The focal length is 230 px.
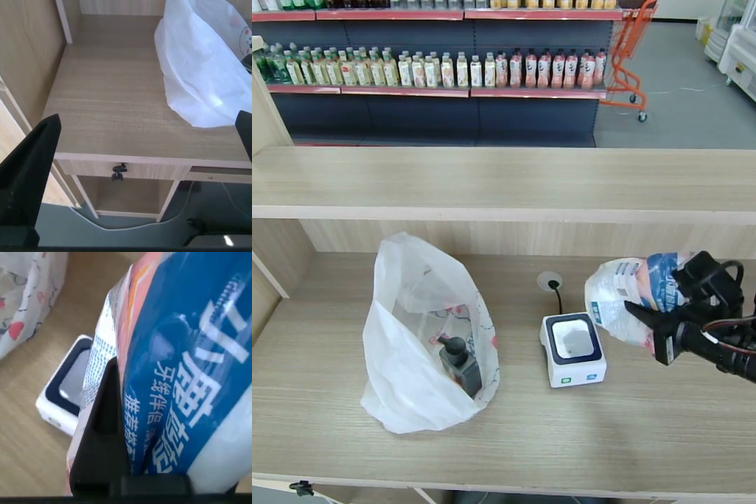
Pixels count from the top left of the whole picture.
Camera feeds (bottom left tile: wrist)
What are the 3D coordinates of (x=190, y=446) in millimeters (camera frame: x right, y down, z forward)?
(17, 18, 62)

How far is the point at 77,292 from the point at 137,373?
0.362 m

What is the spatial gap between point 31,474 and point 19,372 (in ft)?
0.450

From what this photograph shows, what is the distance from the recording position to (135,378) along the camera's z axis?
6.5 cm

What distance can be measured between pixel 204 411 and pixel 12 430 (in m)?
0.284

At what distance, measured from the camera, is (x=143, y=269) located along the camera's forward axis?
65 mm

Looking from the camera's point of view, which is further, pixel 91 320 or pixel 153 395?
pixel 91 320

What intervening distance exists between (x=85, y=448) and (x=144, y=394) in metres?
0.031

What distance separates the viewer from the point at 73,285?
390mm

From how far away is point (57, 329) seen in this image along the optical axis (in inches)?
13.76

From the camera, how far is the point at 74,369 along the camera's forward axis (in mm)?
260

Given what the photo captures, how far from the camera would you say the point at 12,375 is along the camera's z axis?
0.312m

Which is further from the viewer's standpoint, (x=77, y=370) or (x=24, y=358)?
(x=24, y=358)

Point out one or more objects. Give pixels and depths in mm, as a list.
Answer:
- packet [230, 370]: 48 mm

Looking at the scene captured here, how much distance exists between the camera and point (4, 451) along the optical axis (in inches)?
10.65

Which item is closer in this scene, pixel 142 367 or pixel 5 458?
pixel 142 367

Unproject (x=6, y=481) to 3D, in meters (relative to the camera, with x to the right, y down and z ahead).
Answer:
(-0.139, 0.119, 0.258)

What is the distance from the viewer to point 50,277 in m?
0.347
